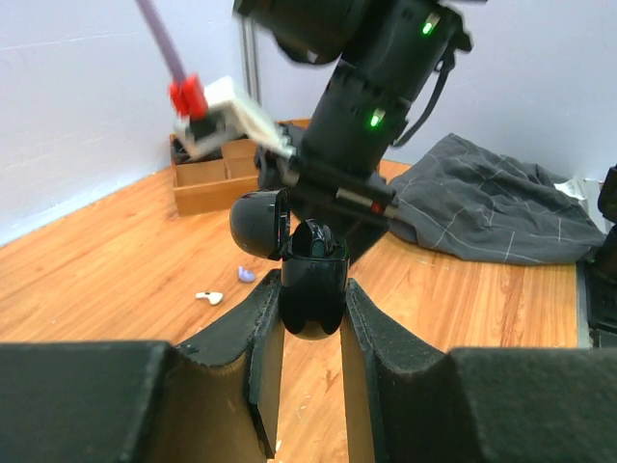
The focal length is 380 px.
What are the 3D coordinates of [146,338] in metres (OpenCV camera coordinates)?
(-0.175, 0.107, 0.390)

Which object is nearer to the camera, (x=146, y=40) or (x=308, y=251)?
(x=308, y=251)

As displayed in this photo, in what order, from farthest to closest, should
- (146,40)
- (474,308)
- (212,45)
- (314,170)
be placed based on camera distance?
(212,45), (146,40), (474,308), (314,170)

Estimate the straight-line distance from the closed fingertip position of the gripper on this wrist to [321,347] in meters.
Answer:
0.25

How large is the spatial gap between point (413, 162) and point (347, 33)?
26.04 inches

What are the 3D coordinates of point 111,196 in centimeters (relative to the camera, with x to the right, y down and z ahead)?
(-35.3, -6.7, 65.0)

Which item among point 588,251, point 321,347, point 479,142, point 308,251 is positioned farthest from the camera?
point 479,142

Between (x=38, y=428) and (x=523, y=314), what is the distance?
46.6cm

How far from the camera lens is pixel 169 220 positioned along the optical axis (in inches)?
22.94

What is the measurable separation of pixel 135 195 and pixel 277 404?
0.63 metres

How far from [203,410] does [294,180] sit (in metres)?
0.19

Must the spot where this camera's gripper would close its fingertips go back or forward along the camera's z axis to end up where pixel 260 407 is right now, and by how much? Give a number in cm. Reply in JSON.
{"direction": "back", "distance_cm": 6.6}

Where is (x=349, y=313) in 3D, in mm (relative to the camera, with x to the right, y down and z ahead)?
(10, 21, 103)

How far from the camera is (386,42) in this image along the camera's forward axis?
215mm

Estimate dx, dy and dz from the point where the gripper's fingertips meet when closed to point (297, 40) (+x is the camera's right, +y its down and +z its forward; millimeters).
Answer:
(-9, -126, 56)

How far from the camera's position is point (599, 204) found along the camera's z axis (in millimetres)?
421

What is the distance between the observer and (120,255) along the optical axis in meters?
0.51

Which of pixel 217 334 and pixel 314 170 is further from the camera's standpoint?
pixel 314 170

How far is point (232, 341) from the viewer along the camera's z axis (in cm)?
8.1

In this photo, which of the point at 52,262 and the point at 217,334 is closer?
the point at 217,334

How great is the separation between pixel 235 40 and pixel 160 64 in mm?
227

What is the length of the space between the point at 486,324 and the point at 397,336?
1.202 feet

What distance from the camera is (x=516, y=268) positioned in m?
0.48

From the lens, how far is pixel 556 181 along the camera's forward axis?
2.292ft

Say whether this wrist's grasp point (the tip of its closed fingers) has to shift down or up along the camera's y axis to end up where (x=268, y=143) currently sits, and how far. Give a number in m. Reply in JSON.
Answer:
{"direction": "up", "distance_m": 0.077}

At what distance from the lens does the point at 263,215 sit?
10.6 cm

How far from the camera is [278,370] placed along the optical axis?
0.381 ft
